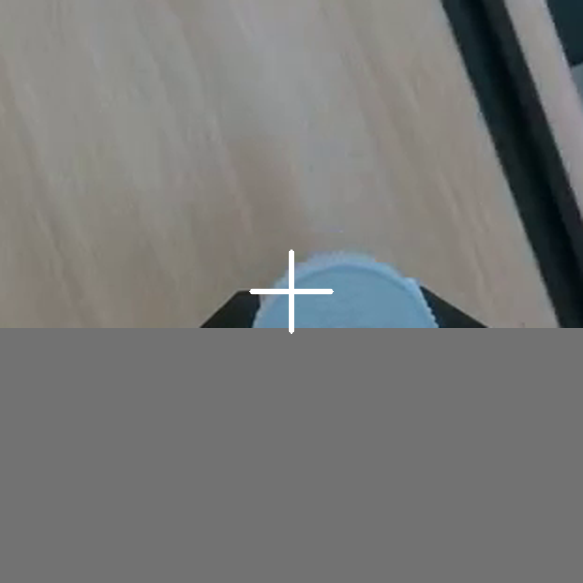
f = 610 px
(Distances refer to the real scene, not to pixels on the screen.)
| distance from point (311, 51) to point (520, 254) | 2.9 inches |
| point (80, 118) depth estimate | 5.7 inches |
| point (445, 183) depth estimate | 6.1 inches |
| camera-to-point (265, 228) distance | 5.8 inches |
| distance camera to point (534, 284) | 6.1 inches |
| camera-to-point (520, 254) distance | 6.1 inches |
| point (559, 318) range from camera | 6.9 inches |
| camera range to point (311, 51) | 6.1 inches |
